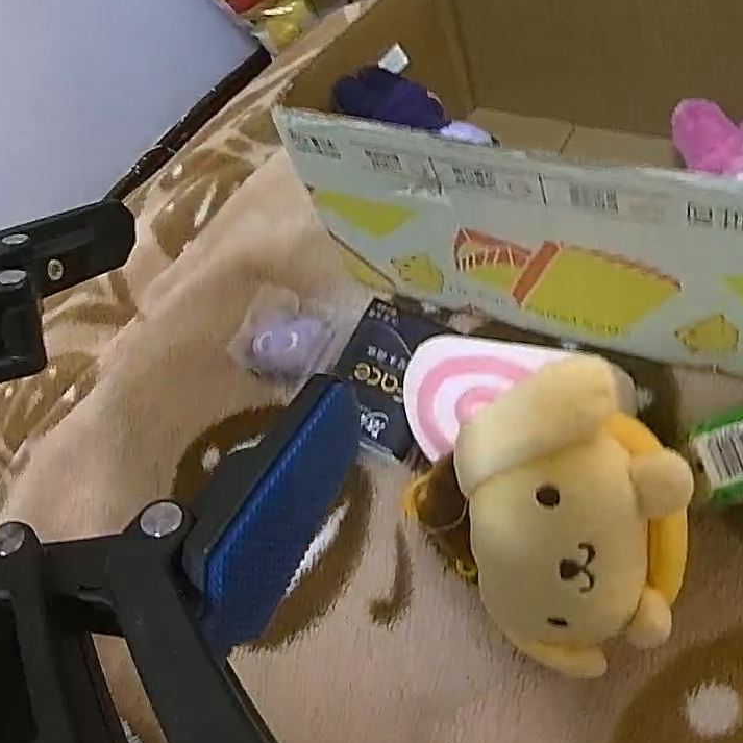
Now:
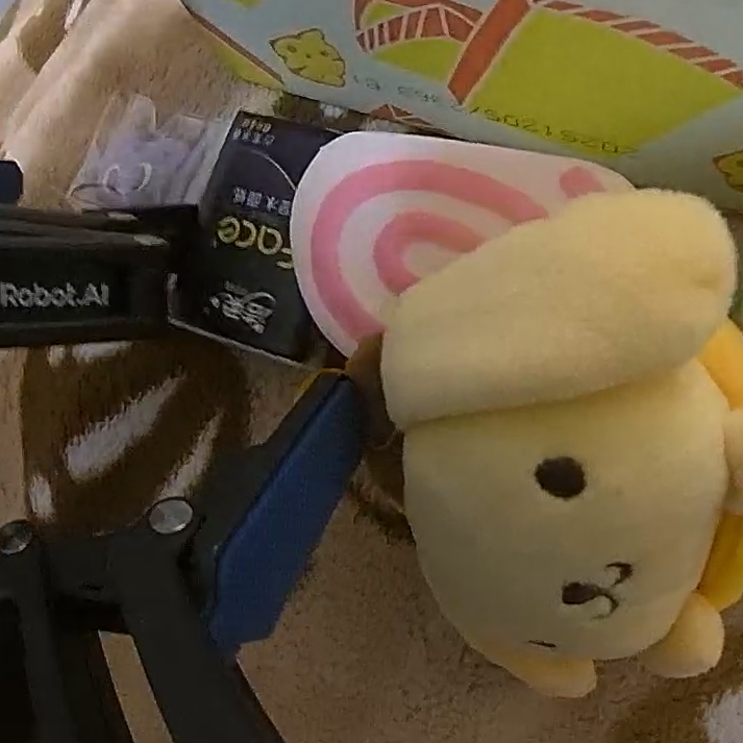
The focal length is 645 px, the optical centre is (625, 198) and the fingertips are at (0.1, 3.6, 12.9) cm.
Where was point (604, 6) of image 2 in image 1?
[598, 248]
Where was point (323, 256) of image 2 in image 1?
[424, 405]
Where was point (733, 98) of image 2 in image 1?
[675, 295]
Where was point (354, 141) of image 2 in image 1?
[448, 340]
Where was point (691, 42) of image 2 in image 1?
[647, 265]
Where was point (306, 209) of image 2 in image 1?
[415, 376]
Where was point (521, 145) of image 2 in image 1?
[555, 333]
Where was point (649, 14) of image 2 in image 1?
[623, 251]
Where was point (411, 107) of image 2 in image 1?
[486, 306]
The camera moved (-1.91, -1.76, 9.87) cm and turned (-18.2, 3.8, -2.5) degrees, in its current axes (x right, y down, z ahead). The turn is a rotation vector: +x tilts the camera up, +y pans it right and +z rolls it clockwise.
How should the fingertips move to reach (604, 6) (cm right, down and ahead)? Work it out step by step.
Match in image 1: (598, 248)
Lens distortion: small
Corrected for the turn = (598, 248) rotated by (18.2, -3.8, 2.5) degrees = (556, 37)
Parallax in x = 556 - 604 = -48 px
Pixels from centre = 556 - 625 = -69 px
Depth = (focal length * move right - pixels from centre * move ahead) / parallax = (645 * (-1.91) - (-69) * 9.87) / (-48) = (-1231.95 - (-681.03)) / (-48) = -550.92 / (-48) = 11.5 cm
Right of the camera = (x - centre x) * depth / focal length = (604 - 625) * 11.5 / 645 = -0.4 cm
Down from the camera = (y - centre y) * depth / focal length = (6 - 198) * 11.5 / 645 = -3.4 cm
From the fingertips = (right, down, depth) - fingertips = (-0.4, -3.4, 11.5) - (0.1, 3.6, 12.9) = (-0.5, -7.0, -1.4) cm
Would the fingertips close on that exact spot? no
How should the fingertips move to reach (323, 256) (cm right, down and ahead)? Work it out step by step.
Match in image 1: (424, 405)
Lens distortion: too large to triangulate
Depth by eye: about 12.3 cm
Right of the camera: about -6.3 cm
Down from the camera: about 1.2 cm
From the fingertips = (right, down, depth) - fingertips = (-6.3, 1.2, 12.3) - (0.1, 3.6, 12.9) = (-6.4, -2.4, -0.6) cm
Would the fingertips close on that exact spot? no
